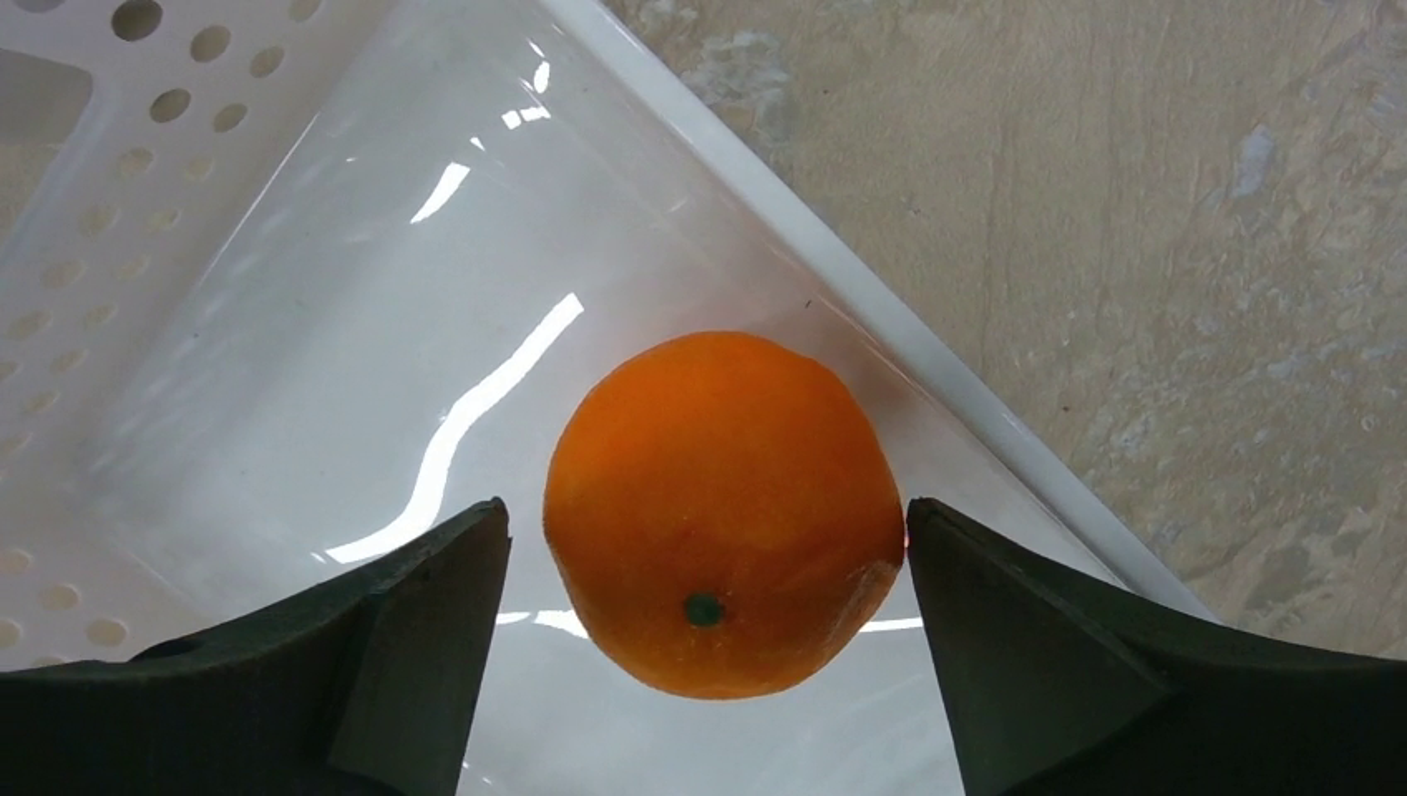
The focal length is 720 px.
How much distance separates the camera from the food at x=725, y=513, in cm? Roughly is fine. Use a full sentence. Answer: Looking through the camera, the food at x=725, y=513 is about 12 cm away.
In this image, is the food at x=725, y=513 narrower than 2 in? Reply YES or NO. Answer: NO.
